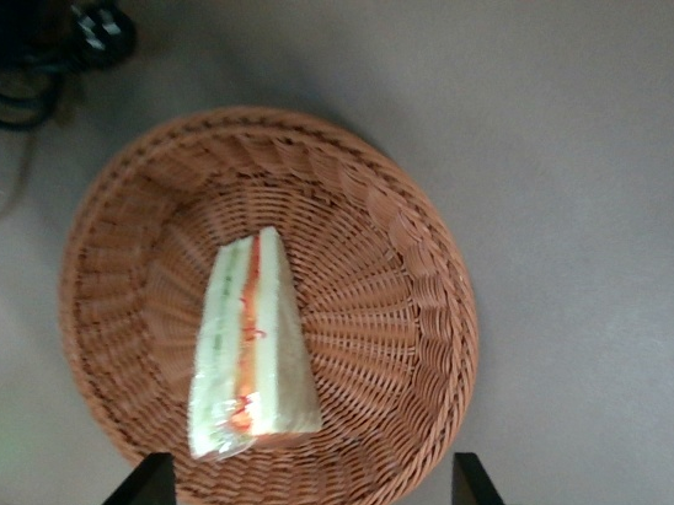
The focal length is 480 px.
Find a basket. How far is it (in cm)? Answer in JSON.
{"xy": [444, 283], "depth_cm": 27.8}
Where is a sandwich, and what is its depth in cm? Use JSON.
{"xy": [255, 350], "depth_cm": 26.6}
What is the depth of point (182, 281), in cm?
35.8
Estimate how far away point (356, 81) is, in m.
0.32
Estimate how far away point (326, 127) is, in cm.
27.3
